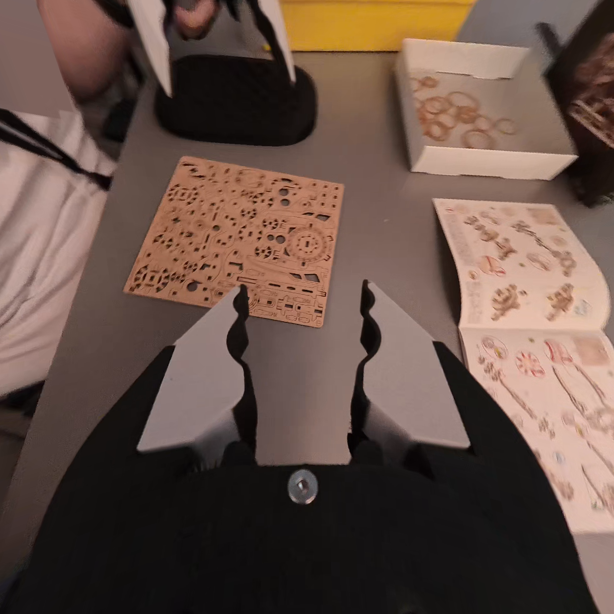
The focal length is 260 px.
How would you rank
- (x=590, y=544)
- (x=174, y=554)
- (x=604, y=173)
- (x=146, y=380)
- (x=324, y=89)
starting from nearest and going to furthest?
1. (x=174, y=554)
2. (x=146, y=380)
3. (x=590, y=544)
4. (x=604, y=173)
5. (x=324, y=89)

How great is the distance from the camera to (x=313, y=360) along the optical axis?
8.74 inches

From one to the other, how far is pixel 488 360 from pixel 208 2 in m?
0.419

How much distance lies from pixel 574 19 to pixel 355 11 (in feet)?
1.356

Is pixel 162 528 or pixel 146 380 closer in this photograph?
pixel 162 528

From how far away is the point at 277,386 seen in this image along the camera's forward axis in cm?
21.3

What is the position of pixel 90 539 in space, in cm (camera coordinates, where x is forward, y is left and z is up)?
(4.7, 3.9, -4.2)

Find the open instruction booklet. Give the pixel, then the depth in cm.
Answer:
[531,332], 24.0 cm

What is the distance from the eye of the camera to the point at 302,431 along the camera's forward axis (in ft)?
0.667

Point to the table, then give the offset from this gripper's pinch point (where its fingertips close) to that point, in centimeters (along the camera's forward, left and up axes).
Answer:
(382, 206), offset (12.8, -8.4, 9.7)

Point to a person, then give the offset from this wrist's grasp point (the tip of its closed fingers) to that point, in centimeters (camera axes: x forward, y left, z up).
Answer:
(36,239), offset (8.4, 24.7, 4.9)

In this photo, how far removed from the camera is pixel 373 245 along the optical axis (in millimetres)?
264

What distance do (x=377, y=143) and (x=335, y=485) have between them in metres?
0.358

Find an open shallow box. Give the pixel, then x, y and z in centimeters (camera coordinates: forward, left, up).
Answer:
[478,113], at (33.7, -22.4, 25.3)

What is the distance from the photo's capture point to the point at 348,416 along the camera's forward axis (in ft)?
0.685

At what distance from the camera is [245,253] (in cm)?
24.9

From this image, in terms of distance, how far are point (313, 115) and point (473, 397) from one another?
341mm

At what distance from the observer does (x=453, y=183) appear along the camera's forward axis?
0.298 meters

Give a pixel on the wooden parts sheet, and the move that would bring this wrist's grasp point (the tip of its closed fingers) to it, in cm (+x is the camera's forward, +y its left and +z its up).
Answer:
(237,242), offset (9.9, 6.6, 5.0)

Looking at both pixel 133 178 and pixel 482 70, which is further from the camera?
pixel 482 70

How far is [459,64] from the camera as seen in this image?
0.348 m

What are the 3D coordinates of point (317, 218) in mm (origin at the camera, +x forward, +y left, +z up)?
(268, -11, 92)

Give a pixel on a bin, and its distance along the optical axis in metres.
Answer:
(372, 26), 0.338 metres
